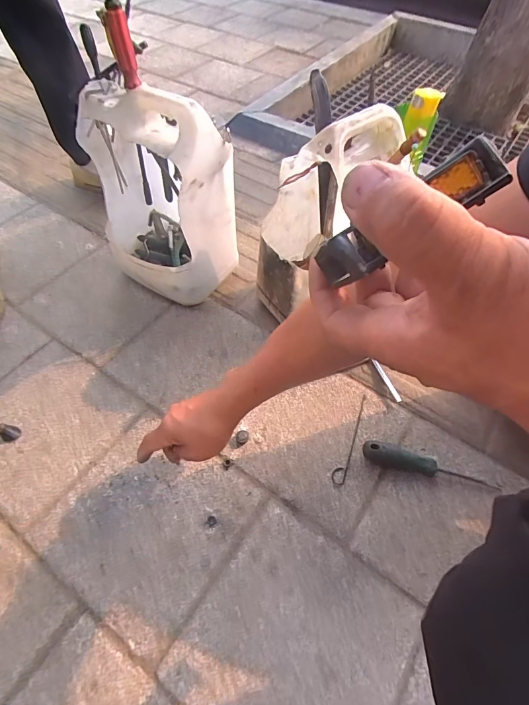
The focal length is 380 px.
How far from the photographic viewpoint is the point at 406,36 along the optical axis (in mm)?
1567

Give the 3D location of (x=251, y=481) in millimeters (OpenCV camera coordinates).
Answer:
(-20, 196, 581)

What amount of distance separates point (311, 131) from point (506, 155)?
66.6cm

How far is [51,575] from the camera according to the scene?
19.93 inches

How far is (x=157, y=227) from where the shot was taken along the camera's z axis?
79.6cm

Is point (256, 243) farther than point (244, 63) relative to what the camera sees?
No

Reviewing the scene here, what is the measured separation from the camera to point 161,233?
808mm

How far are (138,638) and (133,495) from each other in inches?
6.81

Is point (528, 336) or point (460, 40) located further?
point (460, 40)

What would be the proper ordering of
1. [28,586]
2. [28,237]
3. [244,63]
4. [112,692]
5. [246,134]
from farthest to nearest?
[244,63]
[246,134]
[28,237]
[28,586]
[112,692]

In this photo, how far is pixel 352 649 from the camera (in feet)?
1.550

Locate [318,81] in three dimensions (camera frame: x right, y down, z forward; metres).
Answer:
(0.079, -0.396, 0.558)

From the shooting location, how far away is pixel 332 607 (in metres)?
0.496

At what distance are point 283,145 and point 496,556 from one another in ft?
3.743

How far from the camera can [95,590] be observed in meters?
0.498

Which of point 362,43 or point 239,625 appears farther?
point 362,43

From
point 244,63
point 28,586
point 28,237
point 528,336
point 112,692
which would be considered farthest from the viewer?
point 244,63

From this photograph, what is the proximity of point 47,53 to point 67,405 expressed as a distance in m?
0.689

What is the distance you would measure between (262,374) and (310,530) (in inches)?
10.46

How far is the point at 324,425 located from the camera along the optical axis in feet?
2.091

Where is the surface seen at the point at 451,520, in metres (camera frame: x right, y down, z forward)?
(0.269, 0.241, 0.549)

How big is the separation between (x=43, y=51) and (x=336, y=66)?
3.417ft

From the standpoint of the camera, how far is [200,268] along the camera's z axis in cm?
68.9
